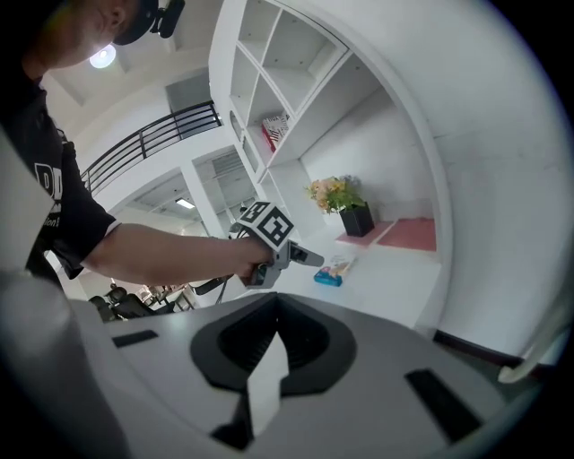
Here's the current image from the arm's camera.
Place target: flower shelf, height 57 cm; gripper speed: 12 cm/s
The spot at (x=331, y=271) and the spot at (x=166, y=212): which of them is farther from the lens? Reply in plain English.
The spot at (x=166, y=212), by depth.
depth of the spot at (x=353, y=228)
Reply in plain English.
Close to 51.2 centimetres.
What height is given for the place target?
57 cm
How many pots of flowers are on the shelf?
There is one pot of flowers on the shelf.
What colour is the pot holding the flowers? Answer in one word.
Black
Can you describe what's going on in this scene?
A person in a dark T-shirt and a cap is reaching out with a hand-held device that has a black-and-white marker pattern on it. In front of them is a white shelving unit with a potted bunch of flowers and a small blue and white packet. Behind them is a bright room with an upper level and a black railing.
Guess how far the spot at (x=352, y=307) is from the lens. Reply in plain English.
Around 25.3 centimetres.
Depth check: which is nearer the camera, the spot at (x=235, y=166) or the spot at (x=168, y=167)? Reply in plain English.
The spot at (x=168, y=167) is nearer the lens.
